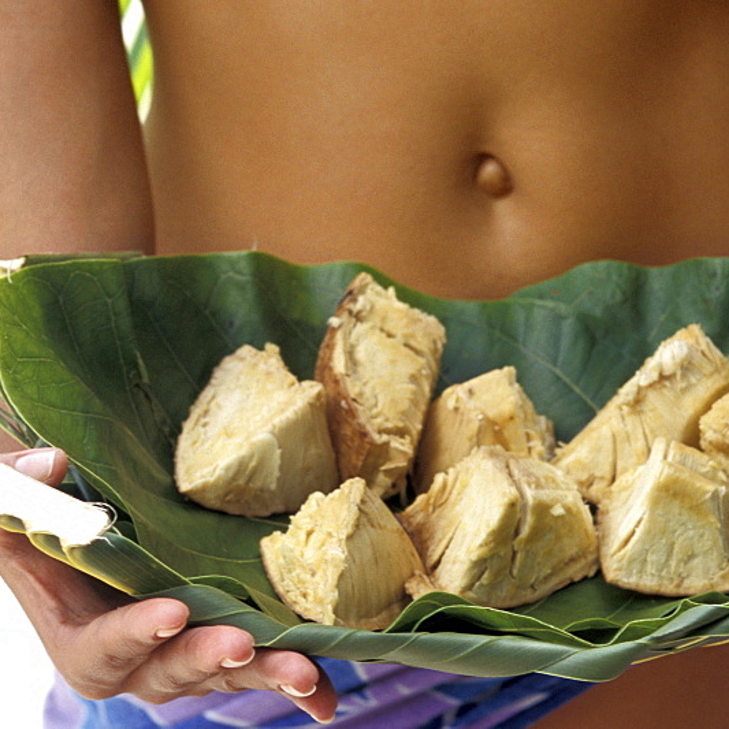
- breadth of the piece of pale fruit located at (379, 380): 0.047 metres.
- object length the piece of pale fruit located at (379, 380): 0.086 metres.
